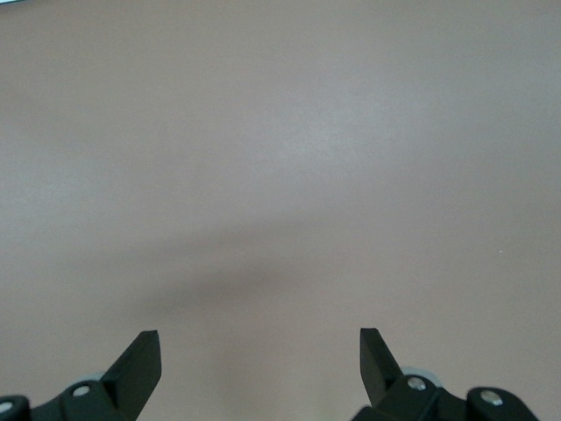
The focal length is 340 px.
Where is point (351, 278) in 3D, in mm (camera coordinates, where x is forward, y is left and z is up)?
(633, -127, -124)

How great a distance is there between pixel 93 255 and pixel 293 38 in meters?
0.541

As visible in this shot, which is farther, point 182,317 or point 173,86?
point 182,317

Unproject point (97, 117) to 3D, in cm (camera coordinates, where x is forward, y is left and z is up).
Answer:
(61.0, 33.5, 17.0)

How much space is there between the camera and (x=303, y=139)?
0.611 meters

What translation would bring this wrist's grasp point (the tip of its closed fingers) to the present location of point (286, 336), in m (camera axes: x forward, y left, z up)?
(0.484, -0.017, -0.178)

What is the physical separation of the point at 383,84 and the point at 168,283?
0.535 meters

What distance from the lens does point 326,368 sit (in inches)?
25.72

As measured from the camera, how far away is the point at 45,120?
61.2 cm

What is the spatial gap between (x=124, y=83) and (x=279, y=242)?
0.398m

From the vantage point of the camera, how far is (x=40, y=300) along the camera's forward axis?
64.6 centimetres

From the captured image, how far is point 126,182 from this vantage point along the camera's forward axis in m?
0.622

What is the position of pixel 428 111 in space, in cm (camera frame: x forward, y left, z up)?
(59.8, -25.8, 17.8)

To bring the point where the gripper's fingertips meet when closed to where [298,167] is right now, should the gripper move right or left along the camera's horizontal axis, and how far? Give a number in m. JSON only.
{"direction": "right", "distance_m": 0.039}

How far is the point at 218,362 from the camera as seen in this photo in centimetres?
65.5

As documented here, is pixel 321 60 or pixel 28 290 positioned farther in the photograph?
pixel 28 290

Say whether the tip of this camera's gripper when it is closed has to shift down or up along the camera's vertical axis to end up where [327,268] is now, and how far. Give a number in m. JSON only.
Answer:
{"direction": "down", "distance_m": 0.046}

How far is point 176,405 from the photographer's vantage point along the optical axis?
665mm

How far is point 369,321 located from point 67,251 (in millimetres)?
586

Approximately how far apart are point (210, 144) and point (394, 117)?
1.087ft

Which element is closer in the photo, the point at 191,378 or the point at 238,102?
the point at 238,102

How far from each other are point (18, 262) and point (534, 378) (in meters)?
1.012

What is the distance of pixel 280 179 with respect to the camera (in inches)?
24.30

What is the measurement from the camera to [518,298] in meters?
0.632

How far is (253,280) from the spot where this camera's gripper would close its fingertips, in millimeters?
480
